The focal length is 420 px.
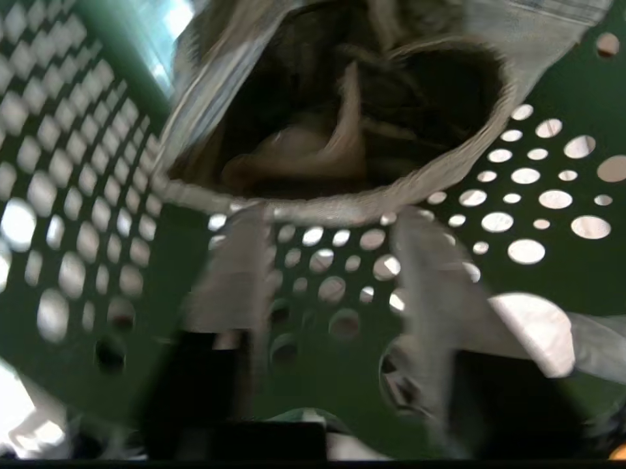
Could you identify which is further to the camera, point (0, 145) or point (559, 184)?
point (559, 184)

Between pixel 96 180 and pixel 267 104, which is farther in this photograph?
pixel 267 104

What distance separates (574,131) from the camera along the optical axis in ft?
0.982

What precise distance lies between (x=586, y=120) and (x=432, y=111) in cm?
10.2

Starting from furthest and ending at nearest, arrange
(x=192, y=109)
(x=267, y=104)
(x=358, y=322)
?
(x=267, y=104)
(x=358, y=322)
(x=192, y=109)

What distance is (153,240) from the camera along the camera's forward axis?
0.328 metres

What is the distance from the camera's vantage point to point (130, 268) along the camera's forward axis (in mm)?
294

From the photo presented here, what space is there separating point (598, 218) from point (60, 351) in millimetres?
313

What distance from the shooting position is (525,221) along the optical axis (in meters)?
0.276

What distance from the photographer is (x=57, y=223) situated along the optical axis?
247 mm

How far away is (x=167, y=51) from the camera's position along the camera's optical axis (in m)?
0.410

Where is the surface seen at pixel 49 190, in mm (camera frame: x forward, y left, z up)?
(250, 160, 27)

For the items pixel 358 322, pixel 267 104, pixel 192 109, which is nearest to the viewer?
pixel 192 109

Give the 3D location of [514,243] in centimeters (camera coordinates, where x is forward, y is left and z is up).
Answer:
(26.7, -12.4, -0.6)

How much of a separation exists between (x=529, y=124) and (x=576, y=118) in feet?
0.109

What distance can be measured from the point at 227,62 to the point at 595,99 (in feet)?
0.789

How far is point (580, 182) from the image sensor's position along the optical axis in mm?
277

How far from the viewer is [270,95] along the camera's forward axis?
0.407 m

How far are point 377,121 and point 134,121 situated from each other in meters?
0.213

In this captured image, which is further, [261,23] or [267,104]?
[267,104]

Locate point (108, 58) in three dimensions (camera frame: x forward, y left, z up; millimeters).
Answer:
(358, 177, 152)

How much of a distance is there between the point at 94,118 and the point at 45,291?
0.152m

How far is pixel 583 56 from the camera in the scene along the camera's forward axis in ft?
0.926
